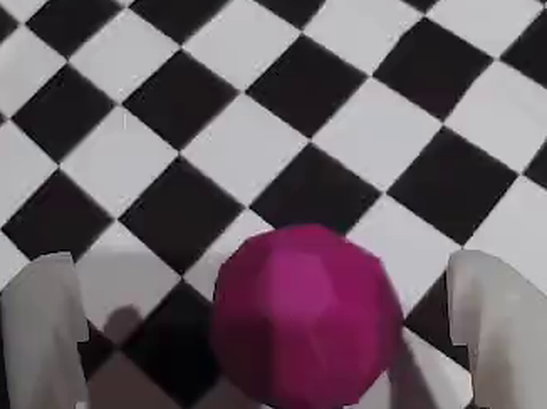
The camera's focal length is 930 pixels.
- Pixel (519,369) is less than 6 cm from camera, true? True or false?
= false
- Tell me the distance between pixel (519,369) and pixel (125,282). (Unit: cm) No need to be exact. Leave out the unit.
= 11
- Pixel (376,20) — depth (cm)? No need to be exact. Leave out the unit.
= 21
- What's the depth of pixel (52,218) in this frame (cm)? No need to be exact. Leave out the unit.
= 20
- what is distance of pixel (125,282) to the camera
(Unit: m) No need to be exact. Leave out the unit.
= 0.19
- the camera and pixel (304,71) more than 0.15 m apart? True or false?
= true
